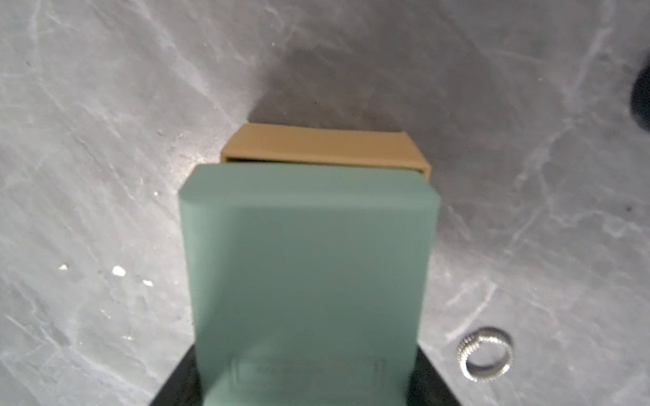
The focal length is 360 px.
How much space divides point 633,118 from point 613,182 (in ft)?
0.059

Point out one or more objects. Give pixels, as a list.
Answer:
- mint-green box [308,268]
- small silver ring [484,353]

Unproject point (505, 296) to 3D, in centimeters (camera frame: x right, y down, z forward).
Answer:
(5.9, 2.8, 13.0)

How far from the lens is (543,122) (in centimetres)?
10.4

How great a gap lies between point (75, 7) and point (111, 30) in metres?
0.012

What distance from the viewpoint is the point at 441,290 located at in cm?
13.0

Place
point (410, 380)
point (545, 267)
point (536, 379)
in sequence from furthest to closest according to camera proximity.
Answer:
point (536, 379)
point (545, 267)
point (410, 380)

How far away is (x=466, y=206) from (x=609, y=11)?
0.191 feet

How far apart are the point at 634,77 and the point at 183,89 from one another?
0.402 ft

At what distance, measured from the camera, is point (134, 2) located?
3.53 inches

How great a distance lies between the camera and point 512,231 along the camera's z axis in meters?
0.120

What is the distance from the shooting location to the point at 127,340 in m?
0.145

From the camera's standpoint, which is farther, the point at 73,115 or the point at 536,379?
the point at 536,379

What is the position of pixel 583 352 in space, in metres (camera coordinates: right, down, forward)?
(0.089, 0.047, 0.140)

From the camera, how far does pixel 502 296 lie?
13.0 cm

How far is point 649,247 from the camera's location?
0.398 feet

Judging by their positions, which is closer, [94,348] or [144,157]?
[144,157]

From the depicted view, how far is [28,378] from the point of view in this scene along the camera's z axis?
0.514 feet
